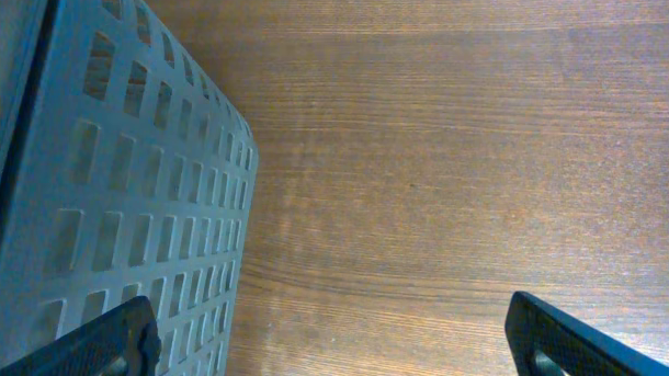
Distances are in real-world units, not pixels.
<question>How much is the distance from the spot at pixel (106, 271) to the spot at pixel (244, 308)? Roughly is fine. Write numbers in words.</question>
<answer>Twenty-two centimetres</answer>
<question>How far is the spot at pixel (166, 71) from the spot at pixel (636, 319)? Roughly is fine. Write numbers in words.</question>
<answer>Forty centimetres</answer>
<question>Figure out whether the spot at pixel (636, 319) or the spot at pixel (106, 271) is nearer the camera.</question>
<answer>The spot at pixel (106, 271)</answer>
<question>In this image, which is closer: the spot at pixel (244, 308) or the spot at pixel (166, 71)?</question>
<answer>The spot at pixel (166, 71)</answer>
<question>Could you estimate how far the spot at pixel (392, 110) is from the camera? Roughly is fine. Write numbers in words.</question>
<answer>Thirty-six centimetres</answer>
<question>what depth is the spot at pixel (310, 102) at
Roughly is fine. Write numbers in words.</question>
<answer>Thirty-eight centimetres</answer>
